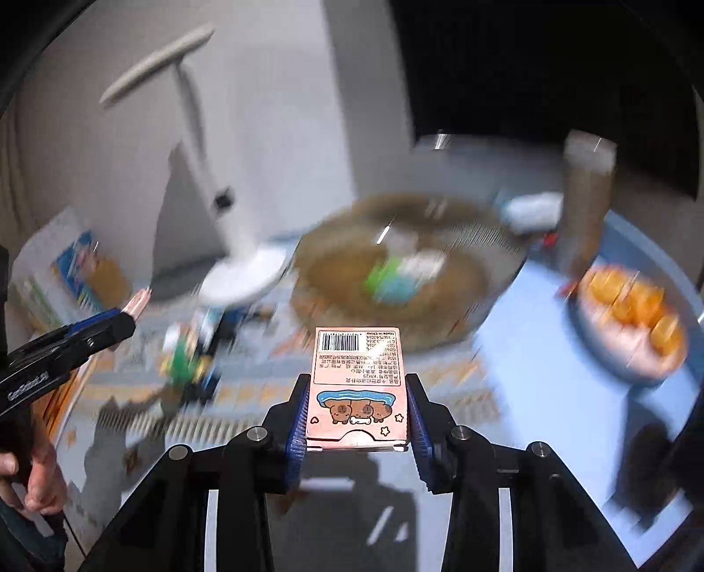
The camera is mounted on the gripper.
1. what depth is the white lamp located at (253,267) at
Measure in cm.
roughly 41.7 centimetres
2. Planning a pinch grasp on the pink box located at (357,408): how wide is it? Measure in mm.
roughly 37 millimetres
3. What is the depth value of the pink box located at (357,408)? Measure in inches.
roughly 3.8 inches
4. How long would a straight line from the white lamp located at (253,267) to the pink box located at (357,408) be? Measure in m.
roughly 0.377 metres
